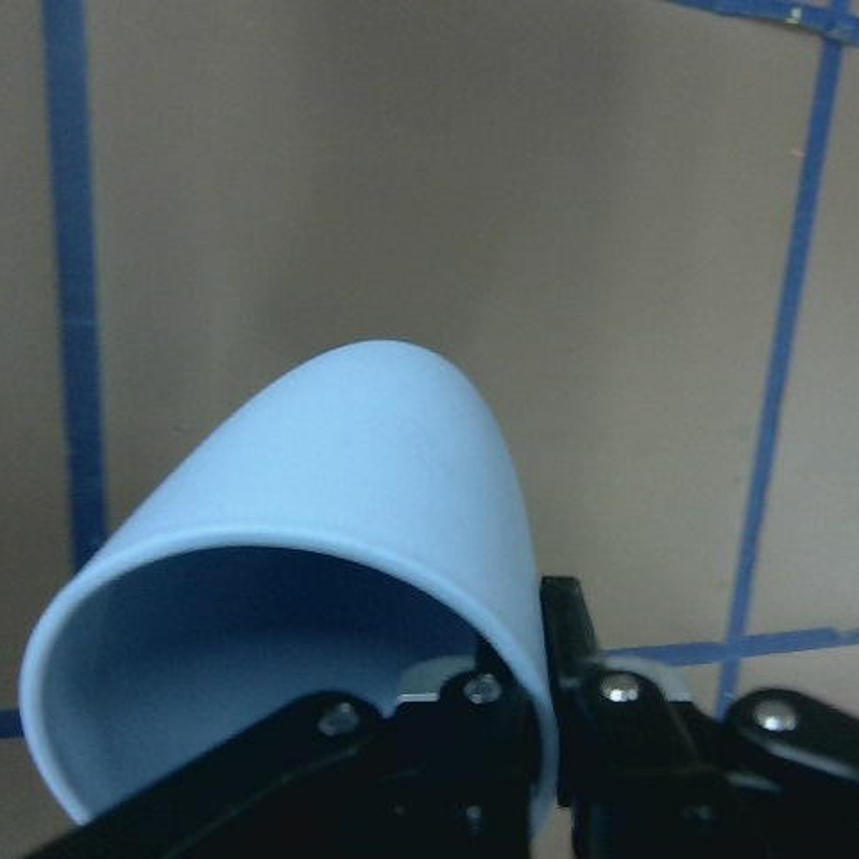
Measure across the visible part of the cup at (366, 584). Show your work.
True size ≈ 7.2 cm
Endpoints: (72, 579), (537, 587)
Size in pixels = √((537 - 72)² + (587 - 579)²) = 465 px
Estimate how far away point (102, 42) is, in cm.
21.7
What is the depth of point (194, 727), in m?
0.163
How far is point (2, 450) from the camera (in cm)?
23.6
